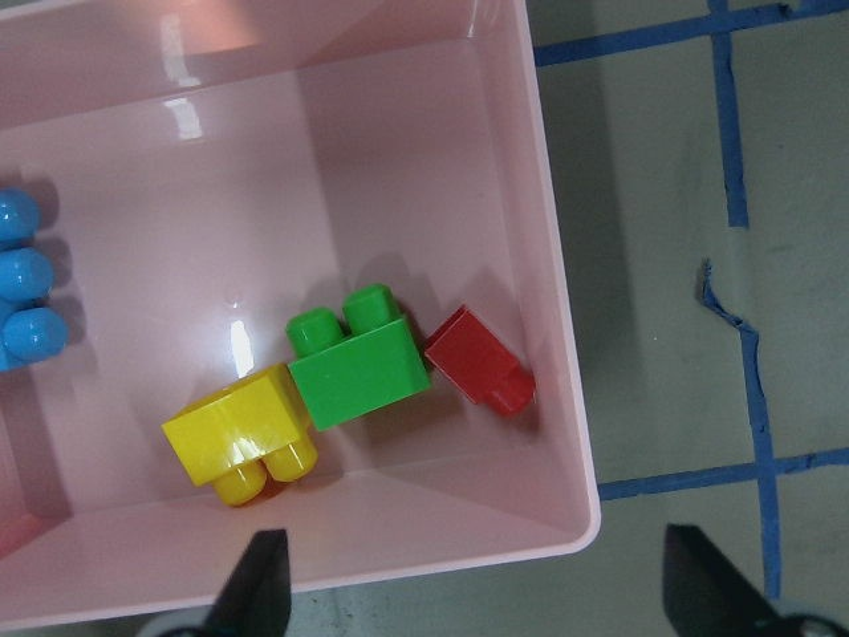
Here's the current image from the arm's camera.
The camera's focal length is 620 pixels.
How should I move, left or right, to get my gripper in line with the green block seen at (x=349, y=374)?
Left.
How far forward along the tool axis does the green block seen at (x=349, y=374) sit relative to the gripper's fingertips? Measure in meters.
It's 0.152 meters.
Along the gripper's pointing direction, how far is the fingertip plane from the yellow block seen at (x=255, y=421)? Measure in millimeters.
About 155 millimeters along the axis.
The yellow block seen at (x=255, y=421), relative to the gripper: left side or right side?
The answer is left.
